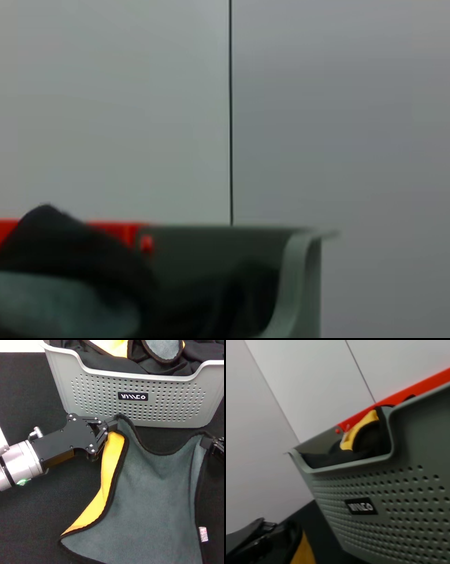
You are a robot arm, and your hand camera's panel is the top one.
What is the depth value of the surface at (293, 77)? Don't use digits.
Thirty-three inches.

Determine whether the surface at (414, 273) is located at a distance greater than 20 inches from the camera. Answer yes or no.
Yes.

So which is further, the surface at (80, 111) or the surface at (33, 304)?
The surface at (80, 111).

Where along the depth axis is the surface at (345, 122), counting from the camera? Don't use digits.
Thirty-two inches.

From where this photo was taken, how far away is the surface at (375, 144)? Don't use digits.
Thirty-two inches.

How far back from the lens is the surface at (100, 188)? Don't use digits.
Twenty-six inches.

